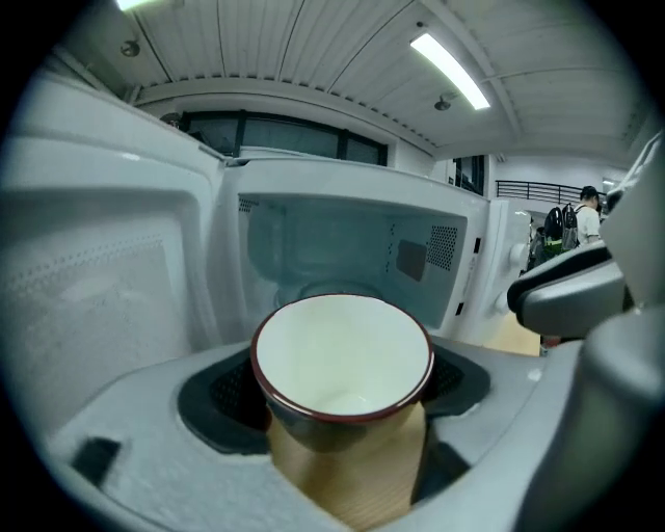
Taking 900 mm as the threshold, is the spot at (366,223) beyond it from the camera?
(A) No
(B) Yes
A
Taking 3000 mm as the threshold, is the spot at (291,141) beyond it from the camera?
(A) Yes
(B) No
B
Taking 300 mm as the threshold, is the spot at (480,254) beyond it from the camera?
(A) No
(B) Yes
A
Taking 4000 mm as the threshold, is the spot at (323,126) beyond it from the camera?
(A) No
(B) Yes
A
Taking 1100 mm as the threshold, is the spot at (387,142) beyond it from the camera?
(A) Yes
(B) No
A
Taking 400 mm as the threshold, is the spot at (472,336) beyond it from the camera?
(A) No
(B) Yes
A
